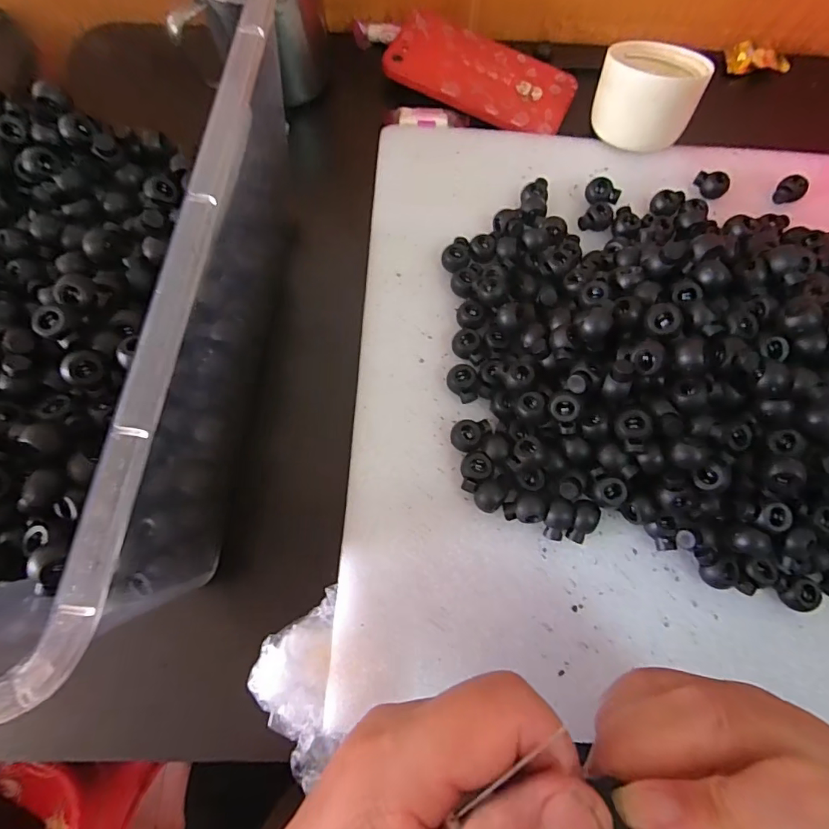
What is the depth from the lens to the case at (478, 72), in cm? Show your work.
Edges: (394, 39), (566, 115)
Actual span across the view ≈ 14.1 cm
Span in the image = √((566 - 394)² + (115 - 39)²) = 188 px
Focal length ≈ 480 px
Depth = focal length · actual span / span in the image = 480 · 14.1 / 188 = 36.0 cm
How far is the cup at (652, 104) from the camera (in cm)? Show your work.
Edges: (594, 93), (704, 93)
Actual span across the view ≈ 7.6 cm
Span in the image = 704 - 594 = 110 px
Depth = focal length · actual span / span in the image = 480 · 7.6 / 110 = 33.2 cm
